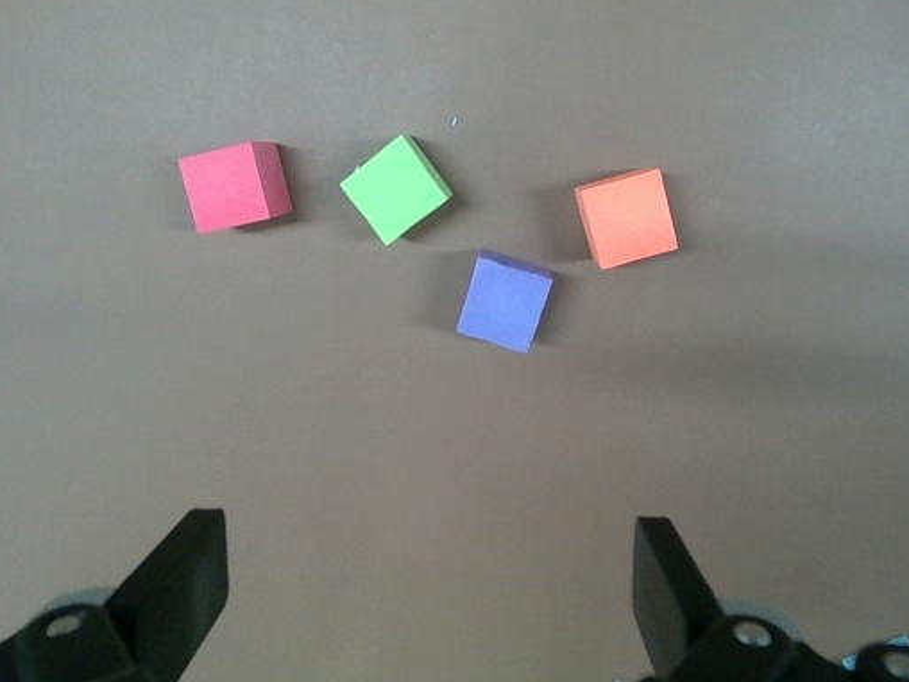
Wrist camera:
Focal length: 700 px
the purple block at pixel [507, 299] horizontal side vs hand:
right
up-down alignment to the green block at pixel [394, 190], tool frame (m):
0.104 up
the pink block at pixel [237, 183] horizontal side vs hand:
left
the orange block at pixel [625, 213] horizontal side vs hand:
right
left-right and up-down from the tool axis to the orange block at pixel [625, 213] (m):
0.121 right / 0.087 up
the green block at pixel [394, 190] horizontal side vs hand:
left
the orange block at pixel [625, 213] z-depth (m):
0.512
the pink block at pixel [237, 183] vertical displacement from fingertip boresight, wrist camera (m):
0.110 up
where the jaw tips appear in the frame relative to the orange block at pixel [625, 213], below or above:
below
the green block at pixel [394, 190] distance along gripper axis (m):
0.368
